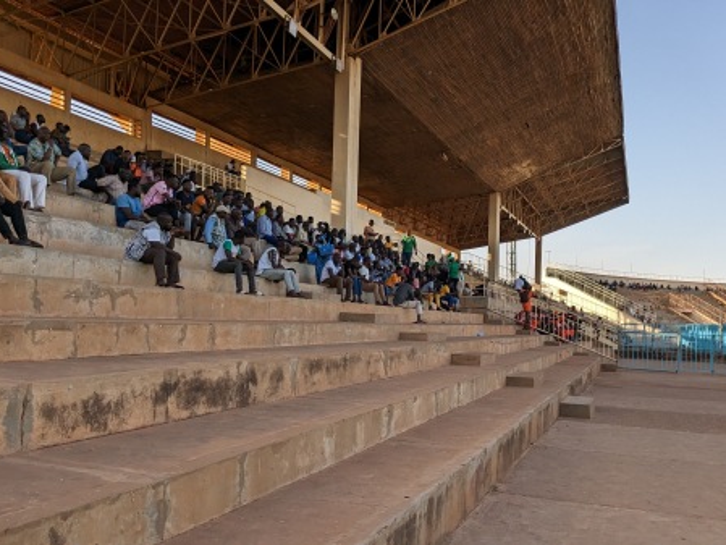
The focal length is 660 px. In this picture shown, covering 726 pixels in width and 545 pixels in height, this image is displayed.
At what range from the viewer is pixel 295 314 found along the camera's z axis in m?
8.19

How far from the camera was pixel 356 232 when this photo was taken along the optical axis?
2126cm

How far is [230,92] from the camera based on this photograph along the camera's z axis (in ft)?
70.2

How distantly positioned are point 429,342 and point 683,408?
13.7 ft

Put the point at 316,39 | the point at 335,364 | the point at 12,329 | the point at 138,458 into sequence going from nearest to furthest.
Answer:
the point at 138,458
the point at 12,329
the point at 335,364
the point at 316,39

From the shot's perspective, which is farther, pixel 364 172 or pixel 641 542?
pixel 364 172

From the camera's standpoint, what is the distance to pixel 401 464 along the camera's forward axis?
3.69 metres

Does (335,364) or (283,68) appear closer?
(335,364)

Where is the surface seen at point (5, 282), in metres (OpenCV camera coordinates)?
(-2.23, 0.06, 4.22)

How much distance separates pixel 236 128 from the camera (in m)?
24.5

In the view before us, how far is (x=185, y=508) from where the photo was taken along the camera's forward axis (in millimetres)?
2450

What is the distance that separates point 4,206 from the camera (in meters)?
6.03

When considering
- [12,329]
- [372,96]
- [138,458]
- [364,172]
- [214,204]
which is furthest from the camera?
[364,172]

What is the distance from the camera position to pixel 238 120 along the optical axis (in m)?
23.8

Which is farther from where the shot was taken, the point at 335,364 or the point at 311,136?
the point at 311,136

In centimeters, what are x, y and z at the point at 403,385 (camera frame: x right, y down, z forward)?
(34, 95, 551)

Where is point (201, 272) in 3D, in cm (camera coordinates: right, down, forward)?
(-207, 0, 853)

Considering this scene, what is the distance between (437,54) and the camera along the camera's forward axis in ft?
62.6

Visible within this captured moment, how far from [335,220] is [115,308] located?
546 inches

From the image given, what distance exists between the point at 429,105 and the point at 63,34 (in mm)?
11154

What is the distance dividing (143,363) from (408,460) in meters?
1.58

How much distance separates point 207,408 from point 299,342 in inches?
104

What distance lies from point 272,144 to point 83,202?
18651 millimetres
